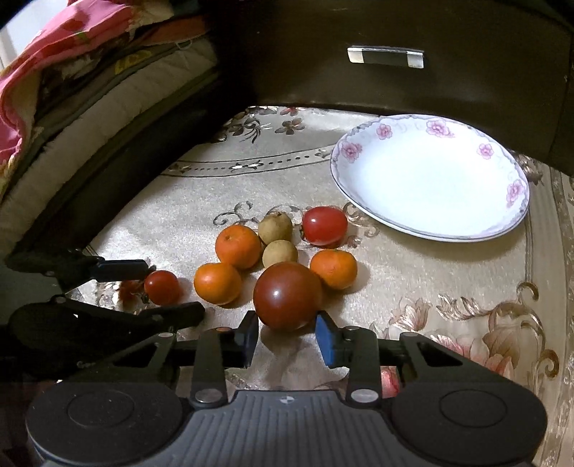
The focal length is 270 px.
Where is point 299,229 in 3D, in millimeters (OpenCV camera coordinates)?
(8, -20, 216)

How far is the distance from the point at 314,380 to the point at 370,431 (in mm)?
105

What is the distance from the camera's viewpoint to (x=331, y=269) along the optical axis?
0.526ft

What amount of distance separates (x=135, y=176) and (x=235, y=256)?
9.08 inches

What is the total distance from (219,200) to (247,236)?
0.310 ft

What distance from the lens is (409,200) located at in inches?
7.95

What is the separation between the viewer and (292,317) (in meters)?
0.145

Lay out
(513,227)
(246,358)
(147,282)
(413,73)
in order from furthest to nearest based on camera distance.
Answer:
(413,73) > (147,282) > (513,227) > (246,358)

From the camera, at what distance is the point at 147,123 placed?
0.303 m

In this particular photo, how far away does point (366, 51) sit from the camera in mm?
225

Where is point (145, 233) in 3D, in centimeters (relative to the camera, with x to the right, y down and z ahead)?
(-15.5, -2.2, 25.7)

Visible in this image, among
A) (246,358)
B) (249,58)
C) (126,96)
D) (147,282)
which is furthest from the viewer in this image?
(249,58)

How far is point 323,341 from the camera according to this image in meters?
0.108

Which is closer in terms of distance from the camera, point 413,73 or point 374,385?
point 374,385

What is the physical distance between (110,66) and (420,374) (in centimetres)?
42.9

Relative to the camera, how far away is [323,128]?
30.7 centimetres

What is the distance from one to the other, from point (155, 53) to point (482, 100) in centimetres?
42.8

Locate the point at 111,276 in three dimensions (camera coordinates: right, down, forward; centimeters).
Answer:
(-13.9, 1.8, 17.5)

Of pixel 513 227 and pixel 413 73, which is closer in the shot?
pixel 513 227

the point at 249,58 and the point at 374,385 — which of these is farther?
the point at 249,58

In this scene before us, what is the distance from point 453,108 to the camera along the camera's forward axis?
0.234 meters

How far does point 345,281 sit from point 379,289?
2.7cm

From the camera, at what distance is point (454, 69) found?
19.7 centimetres
